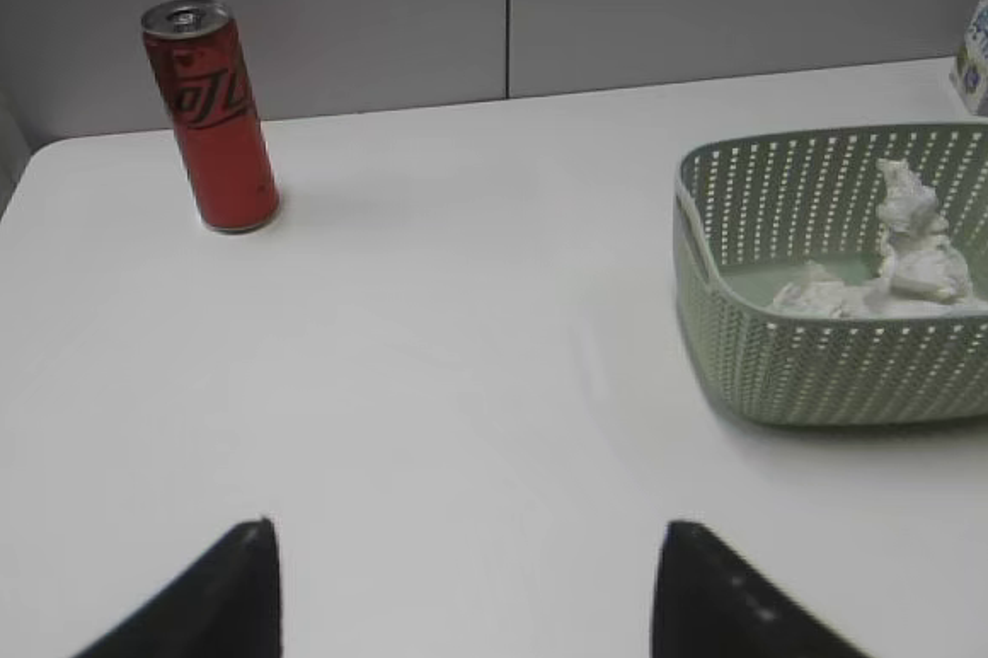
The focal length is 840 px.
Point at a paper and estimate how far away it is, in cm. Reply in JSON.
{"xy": [913, 259], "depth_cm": 47.8}
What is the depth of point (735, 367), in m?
0.40
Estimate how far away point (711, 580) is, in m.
0.10
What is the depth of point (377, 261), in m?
0.54
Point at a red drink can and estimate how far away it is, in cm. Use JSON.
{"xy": [212, 116], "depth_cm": 50.7}
